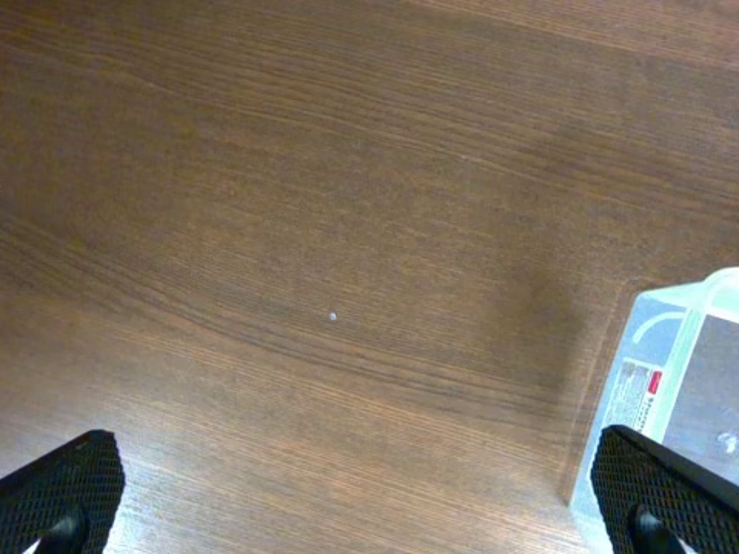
Q: Give me the side offset to the container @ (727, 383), measured from the fingertips. A rough figure will do. Write numbers in words.
A: Right by two hundred forty-four millimetres
Q: What distance is the container from the camera at? A rough figure will do. Write numbers in words.
A: Three hundred thirty millimetres
